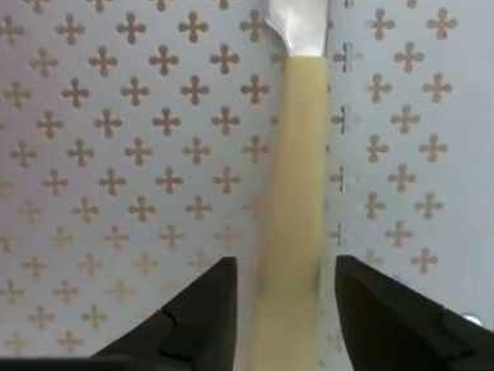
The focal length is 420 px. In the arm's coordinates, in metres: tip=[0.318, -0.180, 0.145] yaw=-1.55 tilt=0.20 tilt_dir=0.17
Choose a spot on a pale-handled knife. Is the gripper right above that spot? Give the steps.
Pale-handled knife: pixel (291, 226)
Spot straight below the gripper: (285, 274)
Gap right in the image ≈ 0.001 m
Gap up in the image ≈ 0.014 m
Image right, in the arm's axes = (cos(yaw), sin(yaw)) = (cos(-1.55), sin(-1.55)) = (0.021, -1.000)
Image up, in the arm's axes = (-sin(yaw), cos(yaw)) = (1.000, 0.021)
Move = gap right × image right + gap up × image up = 0.001 × (0.021, -1.000) + 0.014 × (1.000, 0.021) = (0.014, -0.001) m
Goal = tip + move = (0.318, -0.180) + (0.014, -0.001) = (0.332, -0.181) m
Distance to move = √(0.014² + (-0.001)²) = 0.014 m
Lined up (within 0.02 m)? 0.014 < 0.02, so yes
